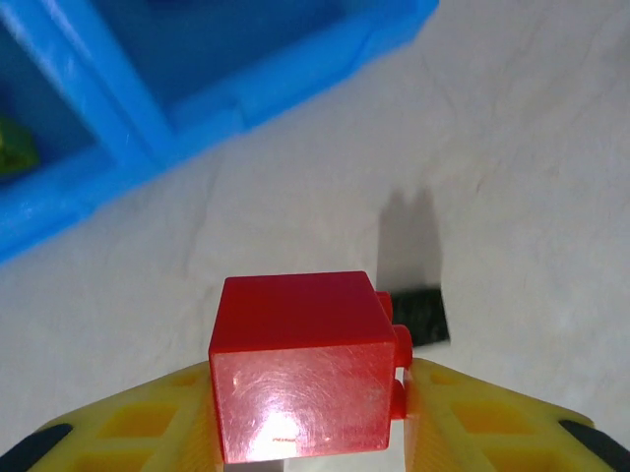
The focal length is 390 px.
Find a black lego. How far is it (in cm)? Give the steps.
Pixel: (421, 317)
Endpoints: (413, 289), (424, 345)
Apparent span = √((424 - 413)² + (345 - 289)²) = 57 px
True span ≈ 3.0 cm
Depth = focal length × true span / apparent span = 390 × 3.0 / 57 = 20.5 cm
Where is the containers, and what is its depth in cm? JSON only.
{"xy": [197, 108], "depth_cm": 16.4}
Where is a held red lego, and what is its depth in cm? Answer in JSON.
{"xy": [300, 383], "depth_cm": 7.8}
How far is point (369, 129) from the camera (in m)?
0.234
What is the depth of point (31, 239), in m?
0.178
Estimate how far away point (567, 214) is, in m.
0.246
